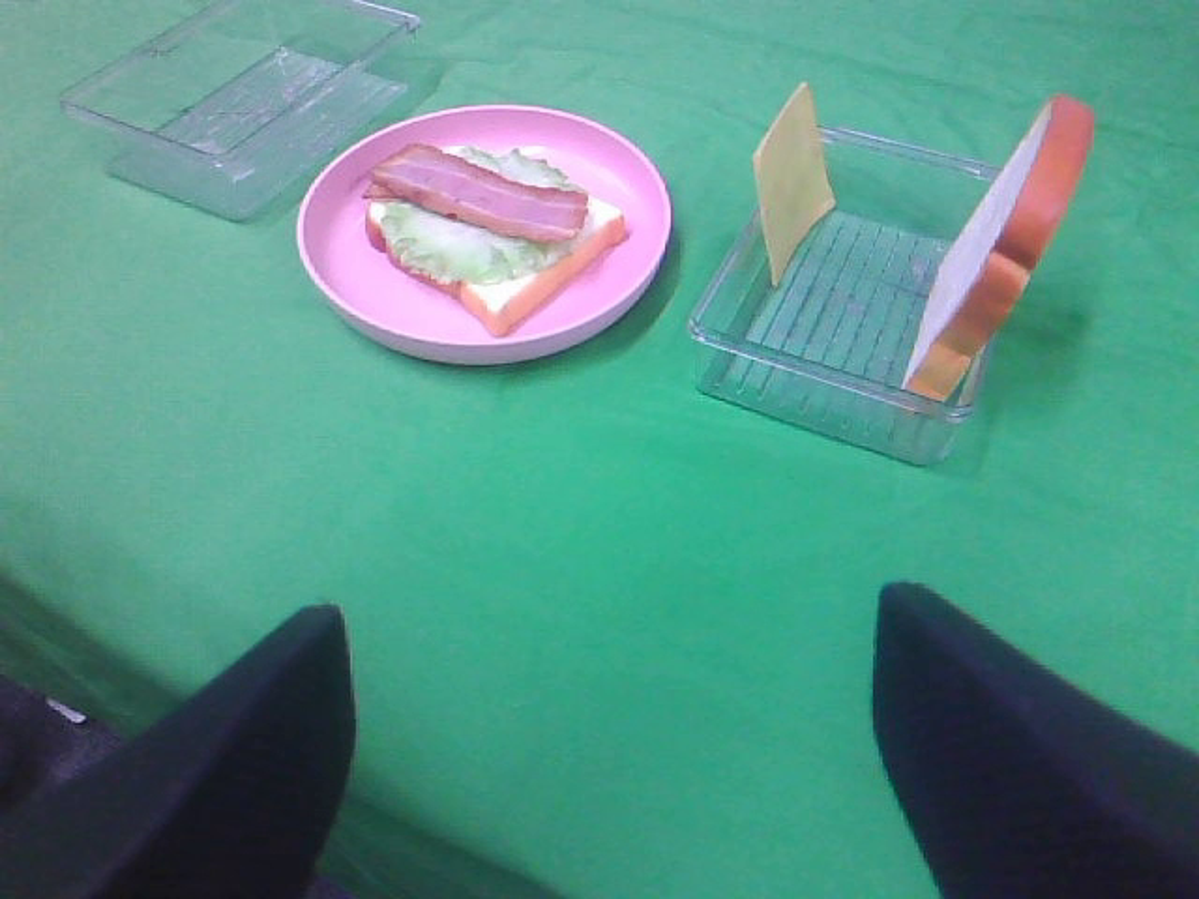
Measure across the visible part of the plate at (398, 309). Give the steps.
True span ≈ 20.2 cm
Edge pixels: (296, 235), (667, 235)
Apparent span = 667 − 296 = 371 px
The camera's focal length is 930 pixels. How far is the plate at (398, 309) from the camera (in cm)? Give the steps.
Distance from the camera = focal length × true span ÷ apparent span = 930 × 20.2 ÷ 371 = 50.6 cm
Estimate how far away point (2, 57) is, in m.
0.680
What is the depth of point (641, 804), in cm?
34.6
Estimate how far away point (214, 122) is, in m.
0.627
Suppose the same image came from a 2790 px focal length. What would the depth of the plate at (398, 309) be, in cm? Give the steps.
Distance from the camera = focal length × true span ÷ apparent span = 2790 × 20.2 ÷ 371 = 151.9 cm
